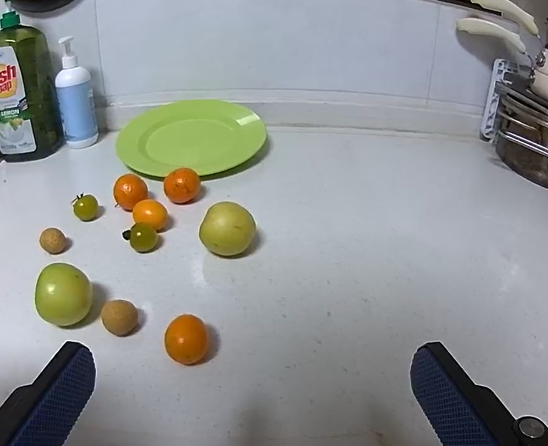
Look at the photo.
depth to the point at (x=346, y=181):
49 centimeters
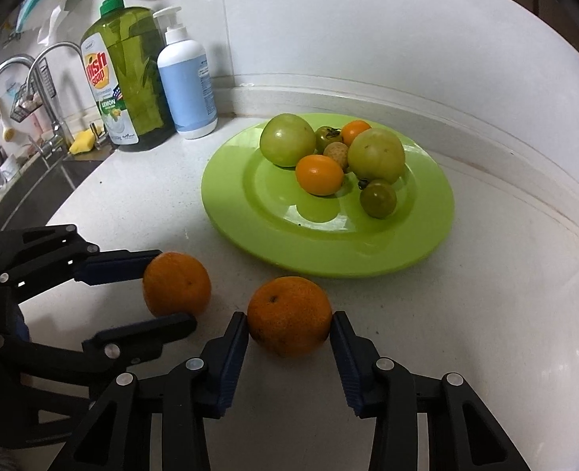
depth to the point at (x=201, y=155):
26 centimeters
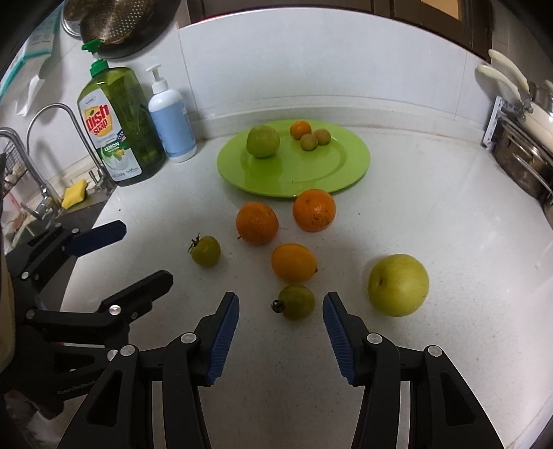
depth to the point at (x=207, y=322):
9 centimeters
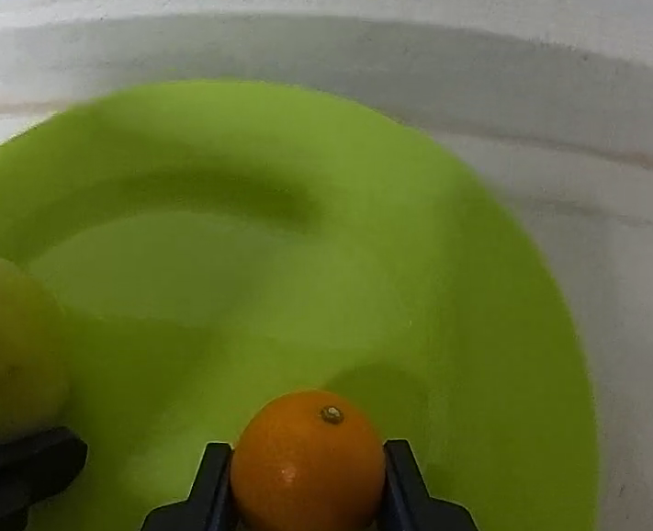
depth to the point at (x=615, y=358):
15 centimeters
